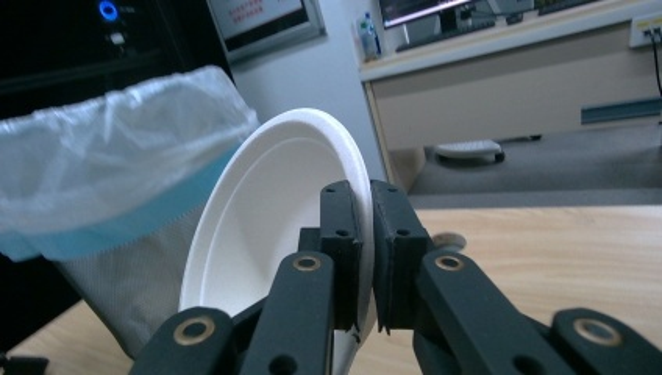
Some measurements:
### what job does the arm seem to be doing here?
probably throwing a bowl in the trash

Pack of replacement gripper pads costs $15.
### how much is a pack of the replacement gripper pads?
A pack costs $15.

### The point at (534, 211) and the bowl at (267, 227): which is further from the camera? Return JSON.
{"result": "point at (534, 211)"}

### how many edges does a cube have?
12 edges

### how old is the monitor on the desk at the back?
Can't tell the monitor's age from a photo.

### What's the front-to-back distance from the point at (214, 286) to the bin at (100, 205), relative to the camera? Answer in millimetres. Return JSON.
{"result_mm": 43}

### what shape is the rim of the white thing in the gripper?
round, looks oval from this angle

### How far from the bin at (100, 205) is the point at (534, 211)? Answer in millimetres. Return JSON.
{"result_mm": 475}

